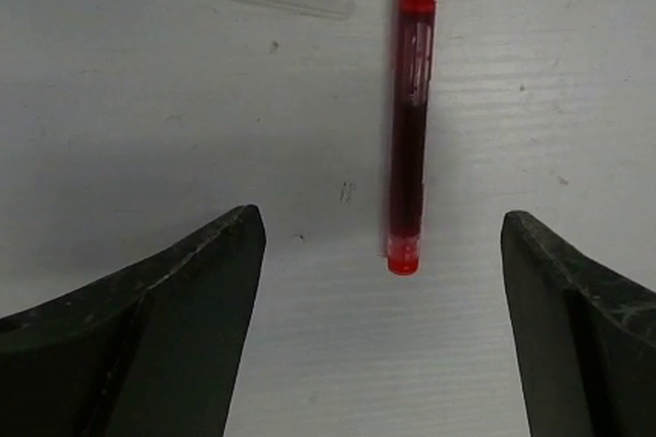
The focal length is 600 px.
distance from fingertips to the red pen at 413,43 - 4.6 cm
